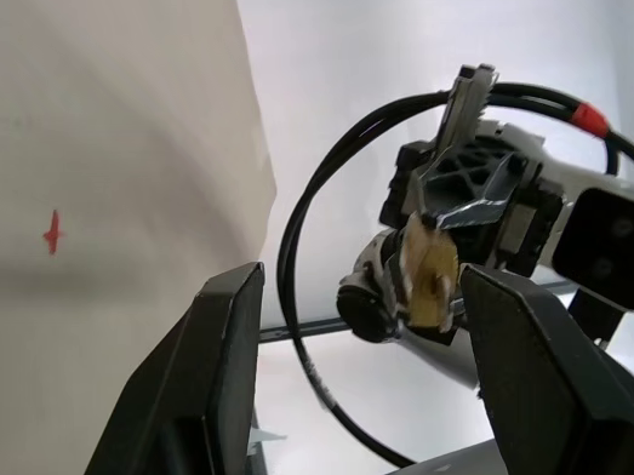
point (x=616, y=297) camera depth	18.0 centimeters
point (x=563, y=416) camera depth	6.5 centimeters
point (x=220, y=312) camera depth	7.7 centimeters
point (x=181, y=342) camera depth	7.2 centimeters
